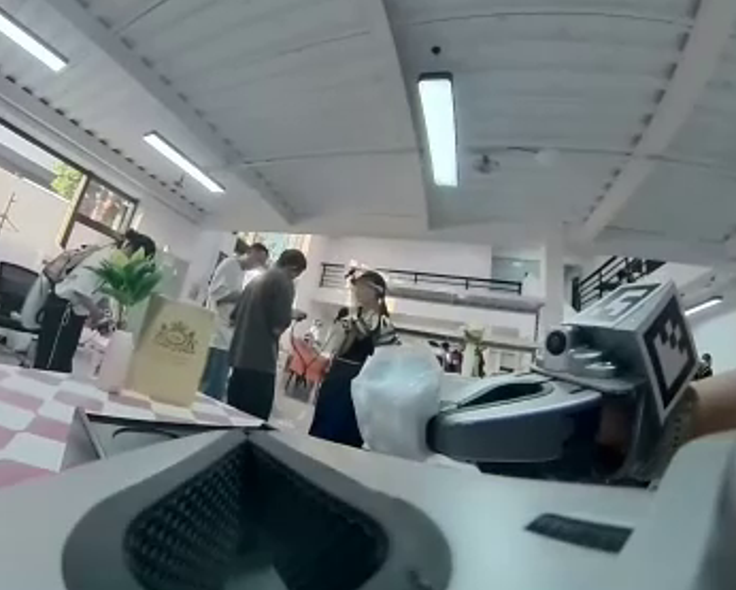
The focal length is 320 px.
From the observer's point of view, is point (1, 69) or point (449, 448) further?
point (1, 69)

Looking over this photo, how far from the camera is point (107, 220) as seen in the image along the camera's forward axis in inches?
137.33

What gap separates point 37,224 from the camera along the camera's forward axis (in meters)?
2.415

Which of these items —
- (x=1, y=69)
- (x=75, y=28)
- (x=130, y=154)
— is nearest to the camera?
(x=75, y=28)

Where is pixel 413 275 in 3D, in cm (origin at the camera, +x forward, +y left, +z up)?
(508.3, -69.9, 28.6)

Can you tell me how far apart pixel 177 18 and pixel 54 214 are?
303.4 cm

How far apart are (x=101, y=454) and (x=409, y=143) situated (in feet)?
10.222

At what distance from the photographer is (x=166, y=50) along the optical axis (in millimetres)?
1741

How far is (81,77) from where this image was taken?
1.844 metres

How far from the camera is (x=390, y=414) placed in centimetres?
18.8

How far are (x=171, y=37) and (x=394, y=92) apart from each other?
1.729 metres

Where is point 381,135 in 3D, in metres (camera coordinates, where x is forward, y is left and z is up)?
(2.809, -0.187, 1.440)

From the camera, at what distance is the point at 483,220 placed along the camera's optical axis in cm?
418.4

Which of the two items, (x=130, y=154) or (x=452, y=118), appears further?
(x=130, y=154)

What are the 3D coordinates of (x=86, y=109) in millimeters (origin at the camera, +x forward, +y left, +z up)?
(2308, 3032, 2126)

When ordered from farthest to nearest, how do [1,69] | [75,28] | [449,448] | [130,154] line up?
[130,154]
[1,69]
[75,28]
[449,448]

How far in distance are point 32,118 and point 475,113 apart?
15.464 feet

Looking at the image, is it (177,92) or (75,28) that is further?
(177,92)

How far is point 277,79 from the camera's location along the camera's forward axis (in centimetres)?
215.9

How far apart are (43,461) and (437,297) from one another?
411.4cm

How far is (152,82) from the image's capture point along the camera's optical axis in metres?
1.951

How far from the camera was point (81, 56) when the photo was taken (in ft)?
5.272

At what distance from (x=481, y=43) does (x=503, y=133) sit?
3.017 feet
